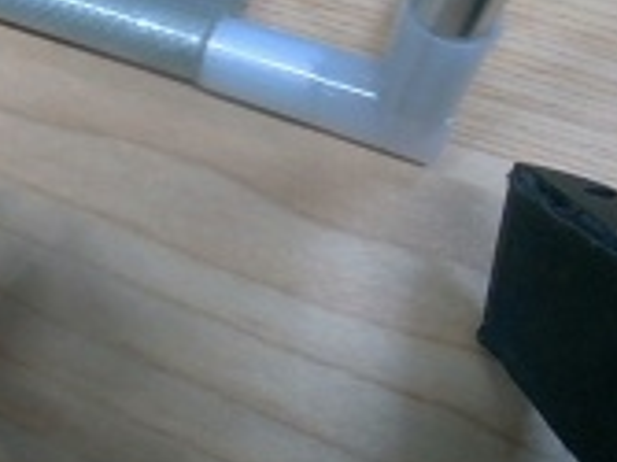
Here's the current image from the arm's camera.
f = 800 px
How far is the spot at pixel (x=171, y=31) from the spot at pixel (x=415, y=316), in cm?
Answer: 5.4
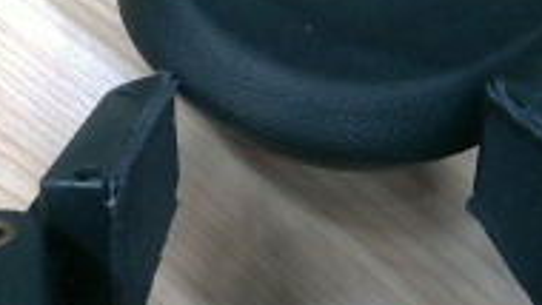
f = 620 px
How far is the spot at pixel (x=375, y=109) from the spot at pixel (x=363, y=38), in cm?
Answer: 1.7
